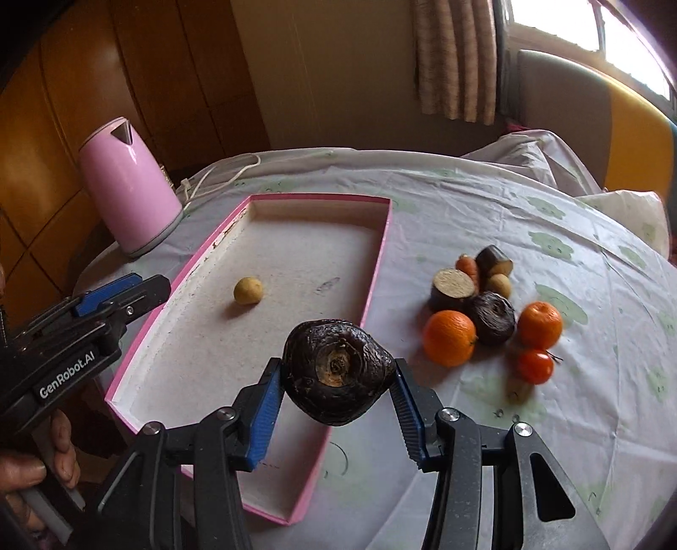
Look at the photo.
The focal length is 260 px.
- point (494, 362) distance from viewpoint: 16.6 cm
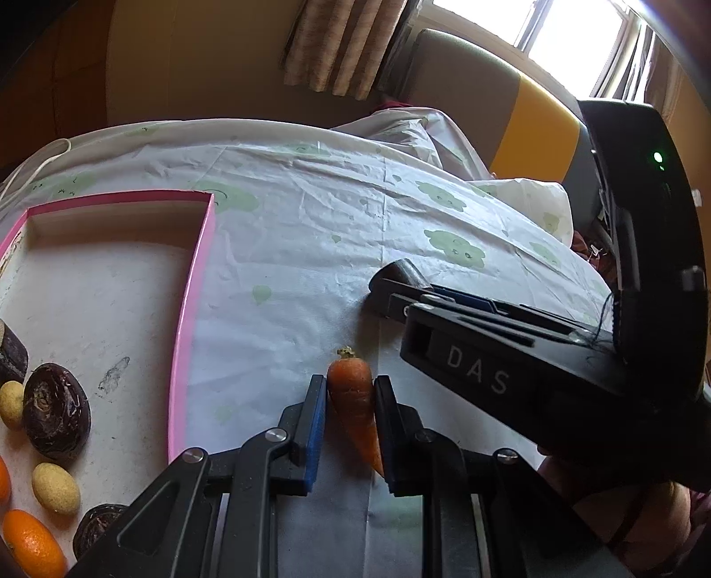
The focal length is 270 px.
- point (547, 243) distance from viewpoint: 33.9 cm
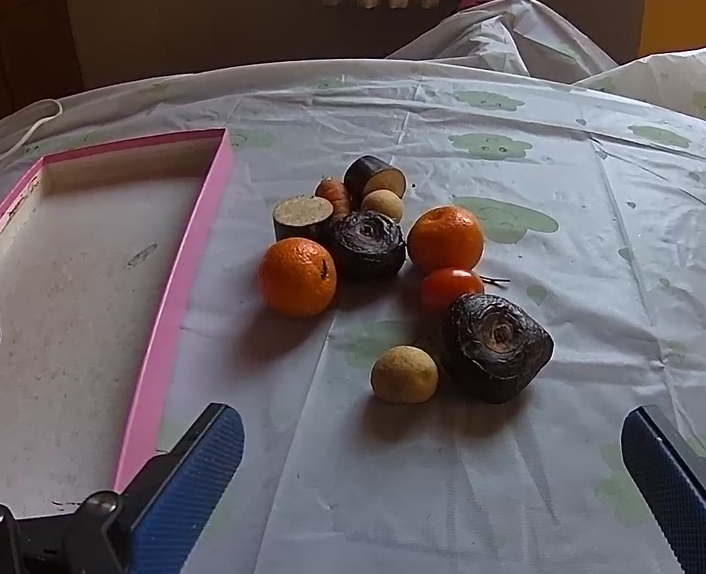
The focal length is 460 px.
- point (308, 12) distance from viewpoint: 115.5 cm
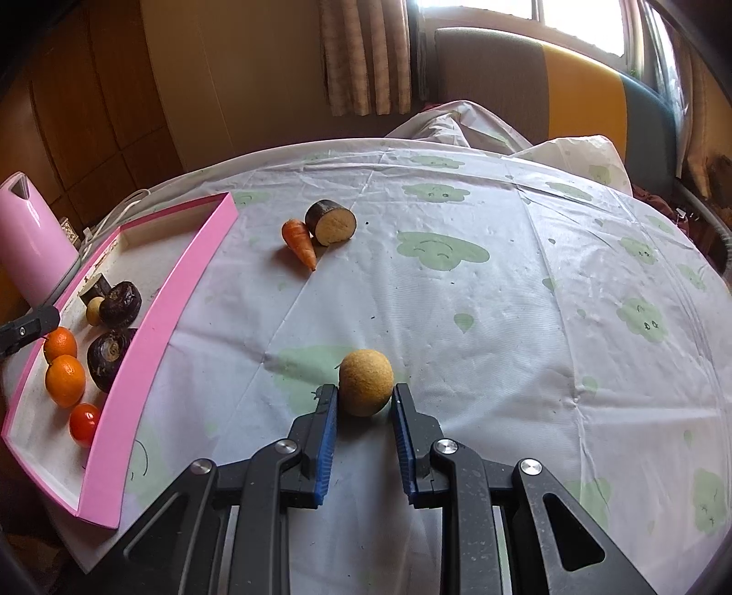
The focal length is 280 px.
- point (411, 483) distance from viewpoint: 6.6 cm
